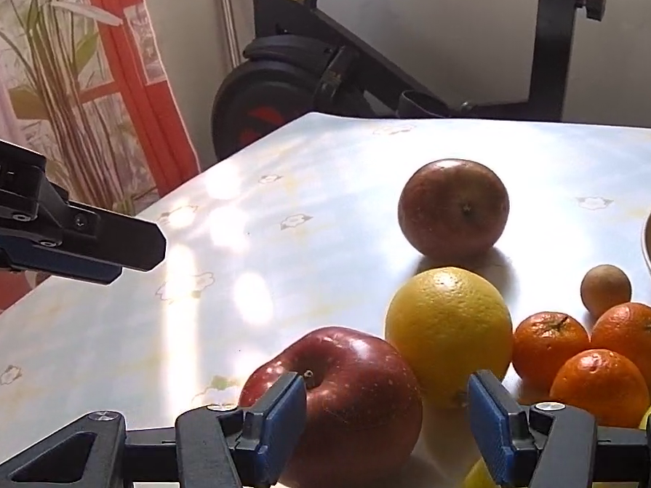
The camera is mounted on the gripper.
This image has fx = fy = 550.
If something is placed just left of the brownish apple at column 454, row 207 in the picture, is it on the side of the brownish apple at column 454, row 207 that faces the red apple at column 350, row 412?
yes
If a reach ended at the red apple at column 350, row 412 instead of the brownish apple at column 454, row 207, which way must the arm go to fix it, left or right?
right
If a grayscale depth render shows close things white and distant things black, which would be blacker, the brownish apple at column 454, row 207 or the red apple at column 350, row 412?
the brownish apple
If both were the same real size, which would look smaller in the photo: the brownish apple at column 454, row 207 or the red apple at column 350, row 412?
the brownish apple
